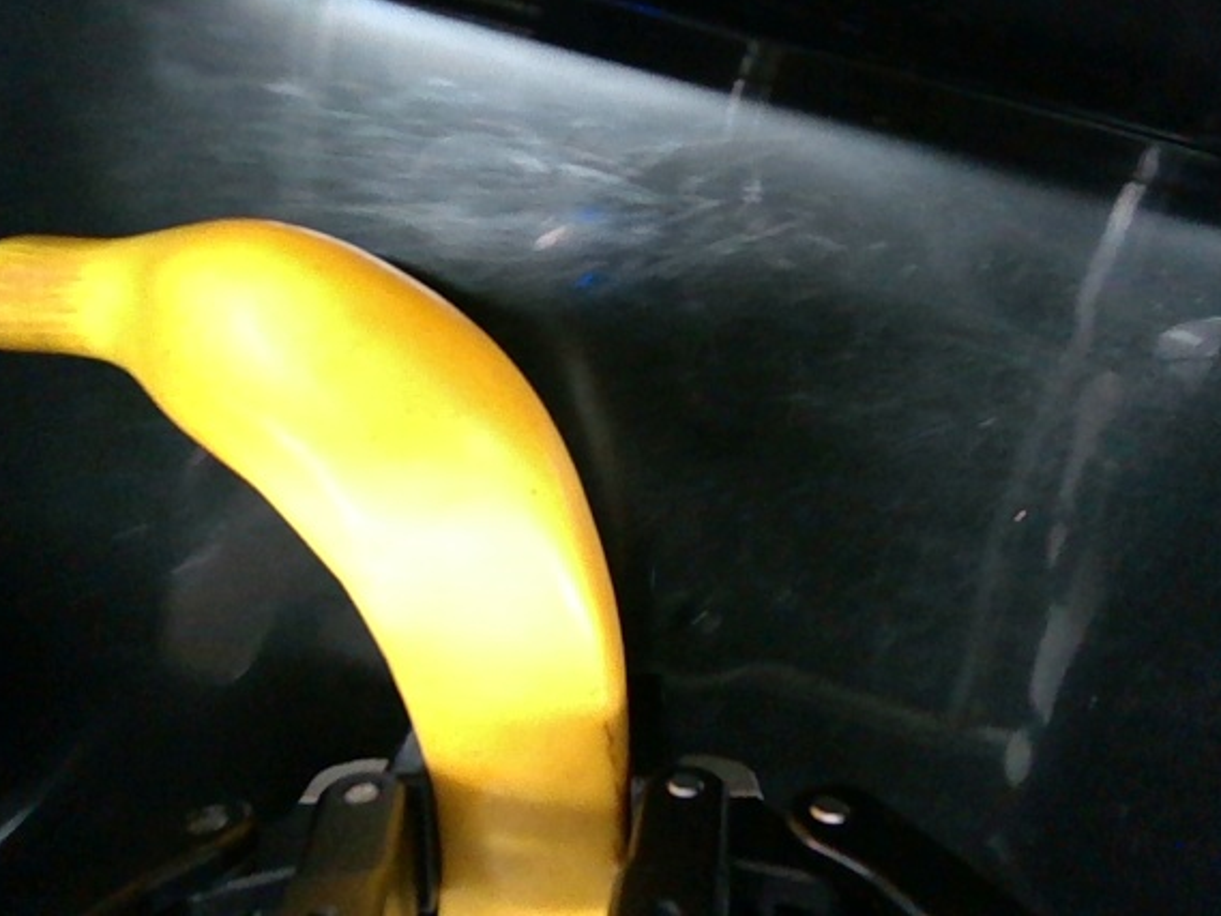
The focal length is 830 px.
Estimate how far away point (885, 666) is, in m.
0.17
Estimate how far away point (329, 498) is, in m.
0.11
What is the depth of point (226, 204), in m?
0.15
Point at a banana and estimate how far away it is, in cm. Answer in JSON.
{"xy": [314, 367], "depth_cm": 10.8}
